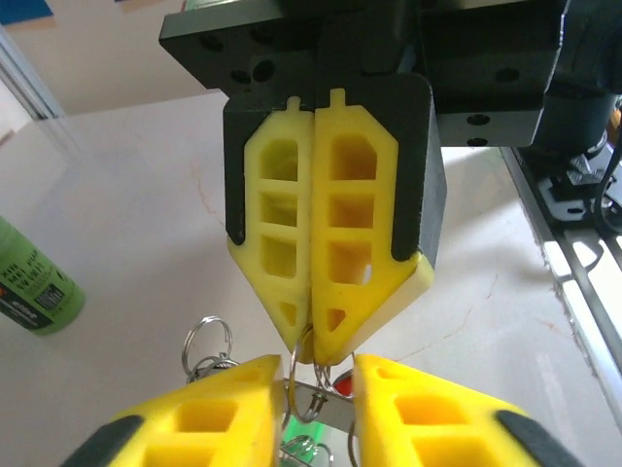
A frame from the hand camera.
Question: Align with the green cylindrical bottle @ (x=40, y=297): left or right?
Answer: Left

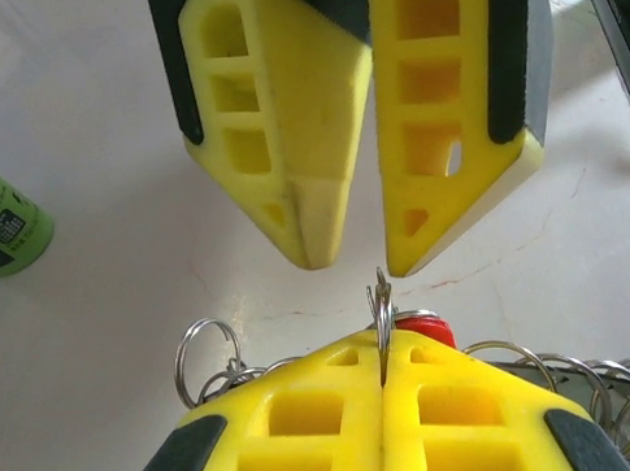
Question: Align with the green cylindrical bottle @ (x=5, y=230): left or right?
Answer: Left

